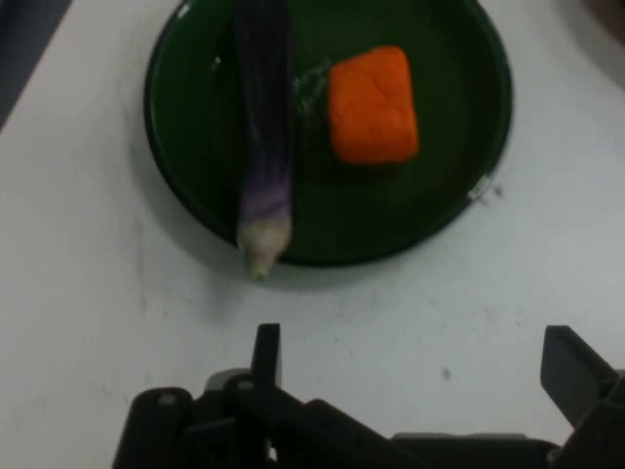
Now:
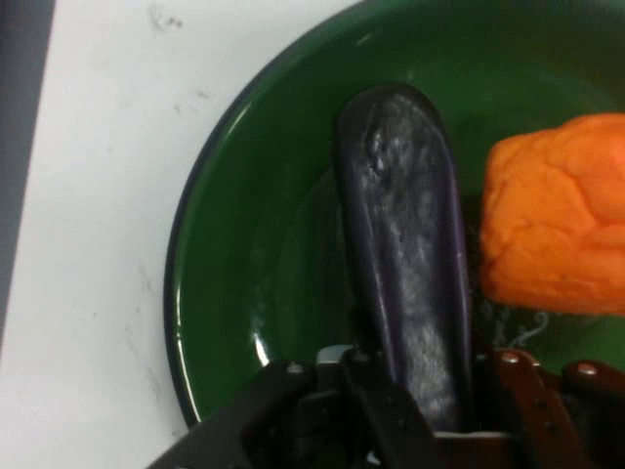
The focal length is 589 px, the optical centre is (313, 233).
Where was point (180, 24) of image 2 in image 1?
out of view
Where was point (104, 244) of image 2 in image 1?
[114, 16]
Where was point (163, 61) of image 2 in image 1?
out of view
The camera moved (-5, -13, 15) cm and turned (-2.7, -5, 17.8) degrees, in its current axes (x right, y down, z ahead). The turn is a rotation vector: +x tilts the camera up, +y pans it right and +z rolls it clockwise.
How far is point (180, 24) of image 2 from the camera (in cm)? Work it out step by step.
Same point in image 1: out of view, so can't triangulate
Estimated depth ~ 27.2 cm
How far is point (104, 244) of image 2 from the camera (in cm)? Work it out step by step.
Same point in image 1: (114, 16)
Lens distortion: small
Corrected for the turn = (114, 16) rotated by (2.7, 5, -17.8) degrees = (107, 54)
Parallax in y = 54 - 244 = -190 px
Pixels from centre = 54 - 233 = -179 px
Depth = (focal length * move down - pixels from centre * move ahead) / parallax = (589 * (-13) - (-179) * 15) / (-190) = (-7657 - (-2685)) / (-190) = -4972 / (-190) = 26.2 cm
